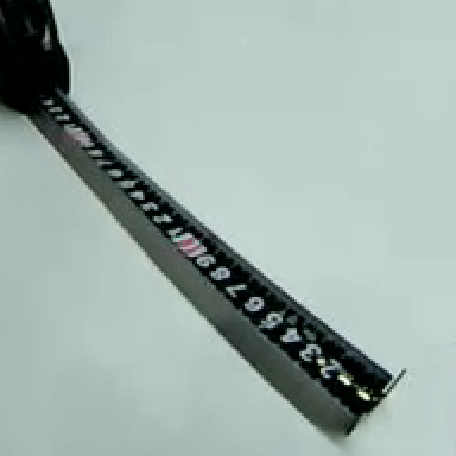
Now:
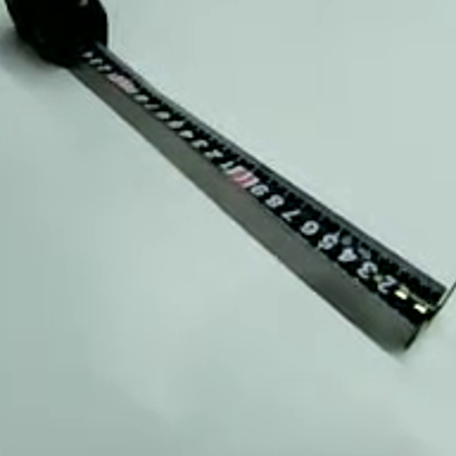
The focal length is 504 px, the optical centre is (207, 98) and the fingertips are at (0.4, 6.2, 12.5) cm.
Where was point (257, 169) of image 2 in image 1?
[206, 238]
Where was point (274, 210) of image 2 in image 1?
[218, 283]
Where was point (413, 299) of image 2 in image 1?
[356, 386]
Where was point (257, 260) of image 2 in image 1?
[199, 333]
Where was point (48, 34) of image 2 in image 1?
[9, 79]
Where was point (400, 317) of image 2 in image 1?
[341, 405]
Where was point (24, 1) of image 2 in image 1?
out of view
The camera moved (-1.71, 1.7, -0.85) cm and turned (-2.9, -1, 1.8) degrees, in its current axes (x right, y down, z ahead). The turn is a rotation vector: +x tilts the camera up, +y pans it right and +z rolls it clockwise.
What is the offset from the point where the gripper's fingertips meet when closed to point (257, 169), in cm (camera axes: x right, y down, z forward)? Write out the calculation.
Same point in image 1: (206, 238)
Lens distortion: small
Corrected for the turn = (206, 238) rotated by (2.9, 1, -1.8) degrees = (219, 211)
Disparity in y = 211 - 169 = 42 px
Pixels from centre = 211 - 98 = 113 px
Depth = (focal length * move down - pixels from centre * move ahead) / disparity = (504 * 1.7 - 113 * (-0.85)) / 42 = (856.8 - (-96.05)) / 42 = 952.85 / 42 = 22.7 cm
Right of the camera = (x - centre x) * depth / focal length = (257 - 207) * 22.7 / 504 = 2.3 cm
Down from the camera = (y - centre y) * depth / focal length = (169 - 98) * 22.7 / 504 = 3.2 cm
From the fingertips = (right, down, depth) - fingertips = (2.3, 3.2, 22.7) - (0.4, 6.2, 12.5) = (1.9, -3.0, 10.2) cm
Between the fingers? no
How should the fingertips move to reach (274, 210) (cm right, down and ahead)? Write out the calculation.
Same point in image 1: (218, 283)
Lens distortion: too large to triangulate
Estimated depth: about 20.1 cm
Right of the camera = (x - centre x) * depth / focal length = (274 - 207) * 20.1 / 504 = 2.7 cm
Down from the camera = (y - centre y) * depth / focal length = (210 - 98) * 20.1 / 504 = 4.5 cm
From the fingertips = (right, down, depth) - fingertips = (2.7, 4.5, 20.1) - (0.4, 6.2, 12.5) = (2.3, -1.7, 7.6) cm
Between the fingers? no
